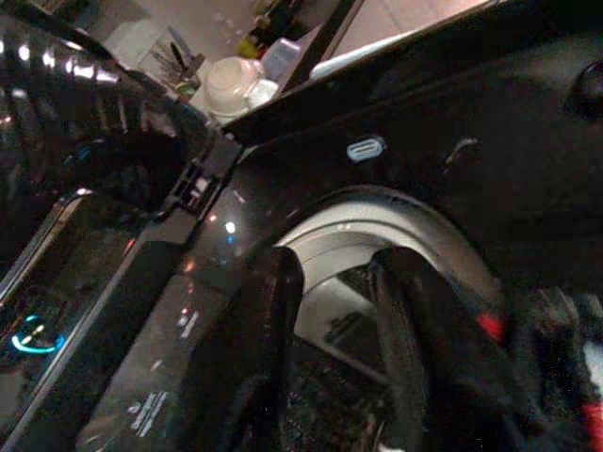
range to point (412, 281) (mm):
79
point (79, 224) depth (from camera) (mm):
352
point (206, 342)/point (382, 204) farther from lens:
point (382, 204)
